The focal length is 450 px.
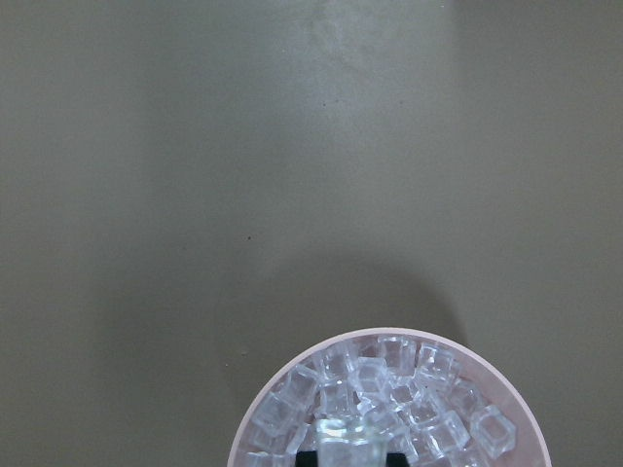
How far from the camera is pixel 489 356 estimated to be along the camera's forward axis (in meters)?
0.367

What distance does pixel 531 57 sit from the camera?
0.385 metres

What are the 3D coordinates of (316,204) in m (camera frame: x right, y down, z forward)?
(0.004, -0.023, 0.376)

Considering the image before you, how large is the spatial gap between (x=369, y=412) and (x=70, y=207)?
28.6 cm

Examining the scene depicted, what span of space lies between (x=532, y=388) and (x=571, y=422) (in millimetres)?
41

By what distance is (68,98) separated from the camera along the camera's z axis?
379mm

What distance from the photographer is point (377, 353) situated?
0.306 m

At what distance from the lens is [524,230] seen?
14.76 inches

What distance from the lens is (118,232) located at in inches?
14.67

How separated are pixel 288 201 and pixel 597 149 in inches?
10.41

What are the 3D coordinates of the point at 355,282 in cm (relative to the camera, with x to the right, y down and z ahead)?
(3.6, 4.2, 37.2)

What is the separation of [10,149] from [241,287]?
22.7cm

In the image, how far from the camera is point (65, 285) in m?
0.369

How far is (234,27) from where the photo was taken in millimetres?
385

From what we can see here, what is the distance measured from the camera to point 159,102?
38.0 cm

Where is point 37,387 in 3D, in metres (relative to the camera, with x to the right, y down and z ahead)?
(-0.223, 0.126, 0.363)

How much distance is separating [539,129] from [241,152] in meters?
0.252

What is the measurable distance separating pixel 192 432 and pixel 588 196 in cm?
38.0
